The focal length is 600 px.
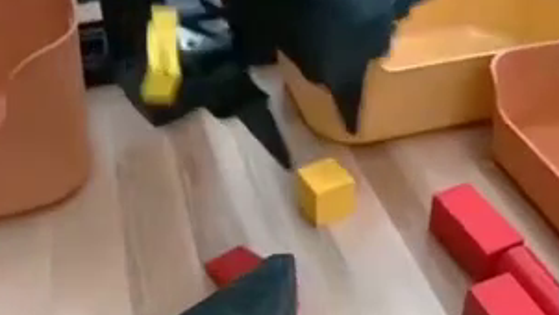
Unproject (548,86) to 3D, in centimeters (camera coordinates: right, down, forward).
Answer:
(21.0, -5.6, 44.4)

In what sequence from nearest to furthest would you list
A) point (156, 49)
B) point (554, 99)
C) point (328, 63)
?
point (328, 63), point (156, 49), point (554, 99)

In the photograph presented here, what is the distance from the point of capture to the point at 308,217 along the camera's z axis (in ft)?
1.371

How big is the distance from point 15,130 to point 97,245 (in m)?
0.086

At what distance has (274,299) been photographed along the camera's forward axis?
0.089m

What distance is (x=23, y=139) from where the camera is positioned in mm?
389

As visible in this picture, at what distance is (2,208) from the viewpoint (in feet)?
1.383

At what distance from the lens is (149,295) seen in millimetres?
373

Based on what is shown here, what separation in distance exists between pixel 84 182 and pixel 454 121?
28.8 cm

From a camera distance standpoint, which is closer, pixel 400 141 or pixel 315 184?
pixel 315 184

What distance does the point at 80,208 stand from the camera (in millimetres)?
440

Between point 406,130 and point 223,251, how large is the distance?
178mm

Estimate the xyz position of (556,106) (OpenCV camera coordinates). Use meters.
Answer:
(0.223, -0.041, 0.458)

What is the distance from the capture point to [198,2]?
61.0 centimetres

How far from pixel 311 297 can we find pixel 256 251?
0.054 metres

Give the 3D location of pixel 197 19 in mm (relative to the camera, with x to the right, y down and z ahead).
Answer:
(-74, -129, 586)

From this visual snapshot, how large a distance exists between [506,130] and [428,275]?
0.126 m

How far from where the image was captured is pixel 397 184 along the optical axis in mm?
443

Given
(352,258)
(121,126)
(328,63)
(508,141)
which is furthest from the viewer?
(121,126)

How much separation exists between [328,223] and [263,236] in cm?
4.5

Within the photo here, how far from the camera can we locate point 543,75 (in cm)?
43.8

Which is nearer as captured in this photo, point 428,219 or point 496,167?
point 428,219
